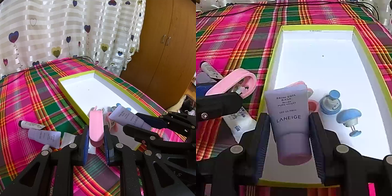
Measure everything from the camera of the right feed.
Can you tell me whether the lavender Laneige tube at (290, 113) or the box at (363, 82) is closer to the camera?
Pretty sure it's the lavender Laneige tube.
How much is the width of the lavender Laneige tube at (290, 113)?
roughly 2.7 cm
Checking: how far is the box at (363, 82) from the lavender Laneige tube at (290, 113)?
roughly 16.6 cm
